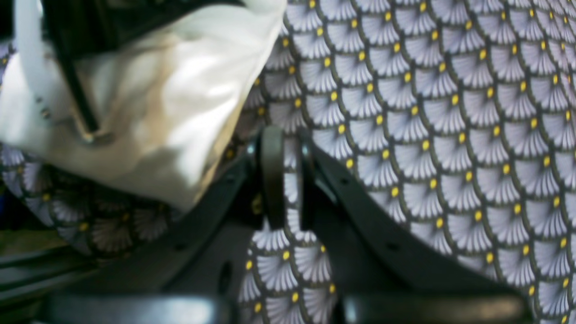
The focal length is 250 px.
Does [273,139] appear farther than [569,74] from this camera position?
No

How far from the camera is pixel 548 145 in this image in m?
0.176

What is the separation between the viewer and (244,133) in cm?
18.3

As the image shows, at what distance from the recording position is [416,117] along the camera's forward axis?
0.596ft

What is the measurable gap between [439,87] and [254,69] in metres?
0.137

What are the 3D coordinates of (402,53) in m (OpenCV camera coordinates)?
(0.087, -0.083, 0.188)

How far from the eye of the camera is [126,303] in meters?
0.036

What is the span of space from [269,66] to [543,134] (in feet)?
0.684

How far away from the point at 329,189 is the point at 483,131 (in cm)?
16.6

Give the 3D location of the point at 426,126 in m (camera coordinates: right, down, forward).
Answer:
(0.101, -0.027, 0.181)

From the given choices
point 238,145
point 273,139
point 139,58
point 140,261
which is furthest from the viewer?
point 238,145

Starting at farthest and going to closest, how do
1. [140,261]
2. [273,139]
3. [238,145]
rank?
[238,145] > [273,139] > [140,261]

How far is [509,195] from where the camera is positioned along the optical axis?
0.173 meters

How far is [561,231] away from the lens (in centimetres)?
16.9

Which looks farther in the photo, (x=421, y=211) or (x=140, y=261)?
(x=421, y=211)

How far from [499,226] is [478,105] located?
0.088 meters

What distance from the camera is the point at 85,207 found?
6.87 inches

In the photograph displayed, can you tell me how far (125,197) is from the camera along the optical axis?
176 millimetres

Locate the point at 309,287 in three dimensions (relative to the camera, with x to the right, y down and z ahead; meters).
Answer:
(0.015, 0.085, 0.167)

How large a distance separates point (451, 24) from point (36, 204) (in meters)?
0.338

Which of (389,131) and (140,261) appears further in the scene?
(389,131)

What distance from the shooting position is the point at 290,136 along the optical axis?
0.182 metres
